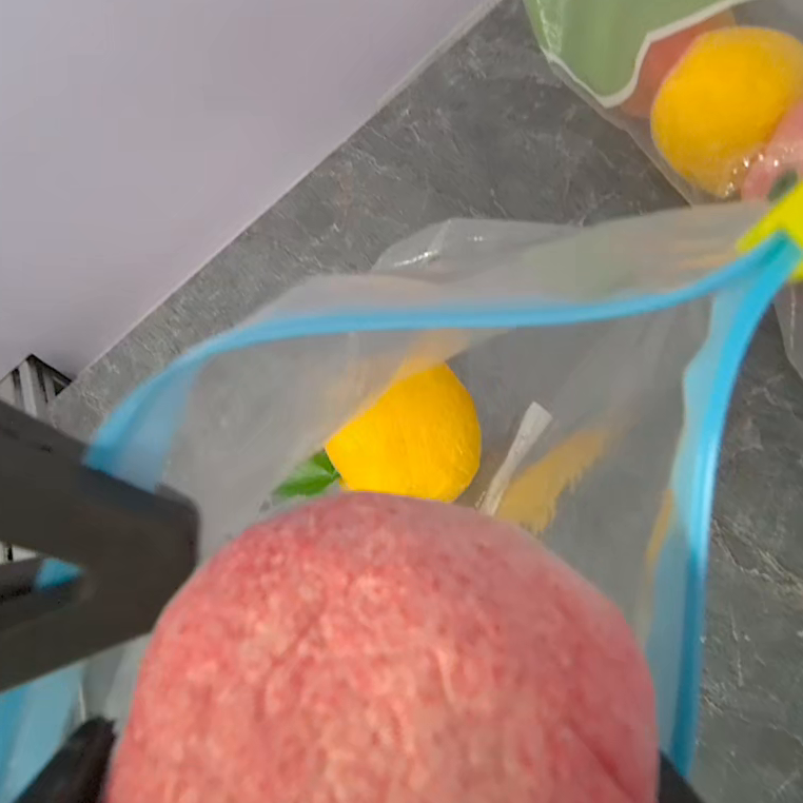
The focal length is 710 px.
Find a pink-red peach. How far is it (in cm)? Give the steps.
Position in the image: (380, 711)
Edges: (116, 751), (658, 751)
Size in the image = 658 − 116 = 542 px
Physical size ≈ 5.8 cm
Distance = focal length × physical size ÷ size in the image = 710 × 5.8 ÷ 542 = 7.6 cm
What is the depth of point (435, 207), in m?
0.472
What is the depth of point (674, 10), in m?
0.348
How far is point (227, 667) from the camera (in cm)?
7.5
